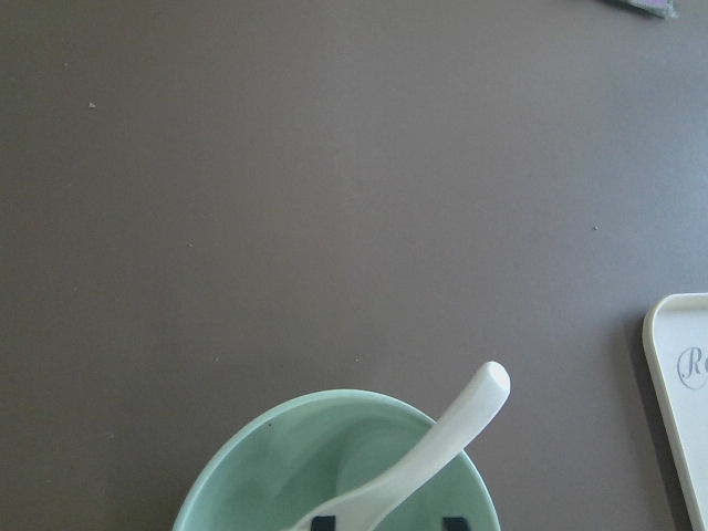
Input: How far off is the surface at [23, 196] from whoever took this picture in centimeters? Reply in plain English.
Output: Depth: 26 cm.
Input: Tell me the distance between the camera and the surface at [450, 50]. Report lengths in centimeters. Reply in plain English.
Output: Maybe 38 cm.
Input: dist the surface at [120, 349] to the surface at [104, 137] in centimeters? Reply in plain English.
Output: About 12 cm apart.
Input: Pick the farther one: the surface at [506, 497] or the surface at [229, 507]. Reply in plain English.
Output: The surface at [506, 497] is further away.
Input: Estimate the camera's range to the surface at [632, 475]. Report lengths in centimeters. Reply in plain English.
Output: The depth is 31 cm.
Input: how far is it the surface at [632, 475] to the surface at [506, 497]
Report lengths in centimeters. Reply in plain English.
Output: Around 9 cm.
Input: Between the surface at [450, 50] and the surface at [229, 507], how far is it in centimeters? Reply in plain English.
Output: 33 cm or so.
Input: How far away from the viewer does the surface at [104, 137] sit in centimeters? Reply in plain English.
Output: Looks like 28 cm.
